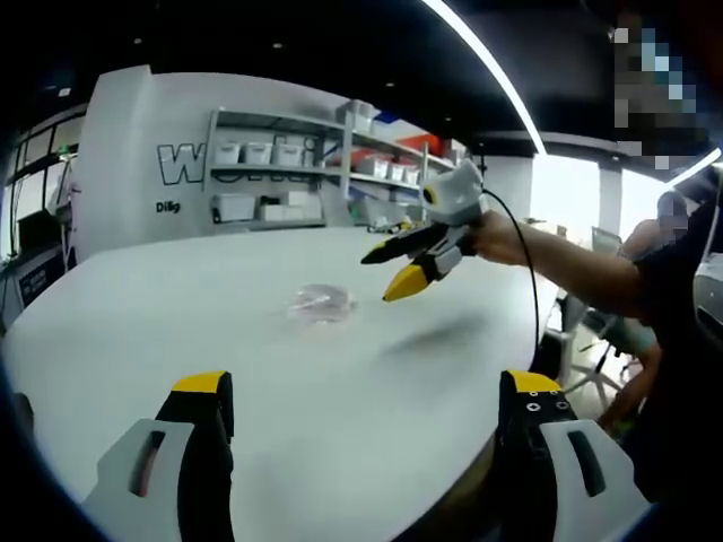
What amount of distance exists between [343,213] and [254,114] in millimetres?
1349

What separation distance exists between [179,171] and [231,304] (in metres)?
2.391

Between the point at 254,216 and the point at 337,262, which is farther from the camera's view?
the point at 254,216

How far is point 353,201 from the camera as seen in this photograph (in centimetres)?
292.6

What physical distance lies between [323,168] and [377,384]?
248.7 cm

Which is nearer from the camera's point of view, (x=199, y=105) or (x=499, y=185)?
(x=199, y=105)

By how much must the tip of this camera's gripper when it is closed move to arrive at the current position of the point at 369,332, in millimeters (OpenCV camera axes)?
(7, 24, 163)

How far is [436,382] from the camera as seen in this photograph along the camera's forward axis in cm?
20.0

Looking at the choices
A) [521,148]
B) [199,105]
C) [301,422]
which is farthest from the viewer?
[521,148]

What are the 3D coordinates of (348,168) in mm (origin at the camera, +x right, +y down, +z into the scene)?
(-196, -1124, 2458)

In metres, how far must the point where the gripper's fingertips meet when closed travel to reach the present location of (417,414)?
0.084

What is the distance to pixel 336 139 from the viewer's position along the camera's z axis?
2.734m

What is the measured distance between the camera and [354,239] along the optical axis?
0.993 m

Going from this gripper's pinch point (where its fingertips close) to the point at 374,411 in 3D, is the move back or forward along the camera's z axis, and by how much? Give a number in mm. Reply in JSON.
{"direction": "forward", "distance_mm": 40}

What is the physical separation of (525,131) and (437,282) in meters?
5.112

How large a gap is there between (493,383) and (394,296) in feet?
0.452

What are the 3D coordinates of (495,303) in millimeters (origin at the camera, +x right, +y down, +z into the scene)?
(241, 59, 401)

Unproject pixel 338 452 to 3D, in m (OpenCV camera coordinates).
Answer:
(-0.019, 0.119, 0.125)

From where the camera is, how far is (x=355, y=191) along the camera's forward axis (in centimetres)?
307.8

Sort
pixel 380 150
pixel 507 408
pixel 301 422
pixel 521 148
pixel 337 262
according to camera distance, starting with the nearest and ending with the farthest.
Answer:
pixel 507 408
pixel 301 422
pixel 337 262
pixel 380 150
pixel 521 148

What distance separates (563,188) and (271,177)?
540.1 cm

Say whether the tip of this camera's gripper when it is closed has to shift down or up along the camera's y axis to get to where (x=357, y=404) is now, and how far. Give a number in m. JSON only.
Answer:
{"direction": "down", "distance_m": 0.056}

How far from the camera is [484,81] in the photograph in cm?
226.9

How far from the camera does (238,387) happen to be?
0.549 ft

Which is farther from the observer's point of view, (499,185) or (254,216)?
(499,185)

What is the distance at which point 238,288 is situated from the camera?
0.382 metres

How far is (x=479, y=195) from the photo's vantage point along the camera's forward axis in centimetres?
27.5
